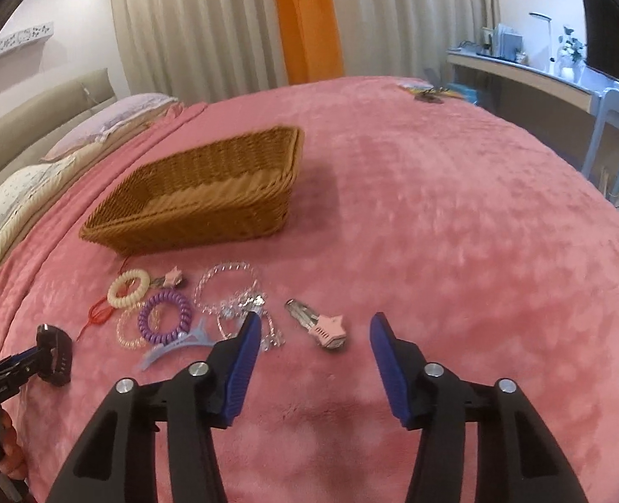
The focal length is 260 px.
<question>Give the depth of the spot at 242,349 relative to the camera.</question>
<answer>9.1 cm</answer>
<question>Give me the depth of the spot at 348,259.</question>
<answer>21.1 cm</answer>
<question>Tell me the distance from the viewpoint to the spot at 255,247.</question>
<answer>24.4 cm</answer>
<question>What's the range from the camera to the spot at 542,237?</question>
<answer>18.8 cm</answer>
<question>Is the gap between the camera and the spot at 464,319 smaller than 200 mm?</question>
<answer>Yes</answer>
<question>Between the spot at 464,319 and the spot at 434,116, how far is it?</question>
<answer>53.1 cm</answer>
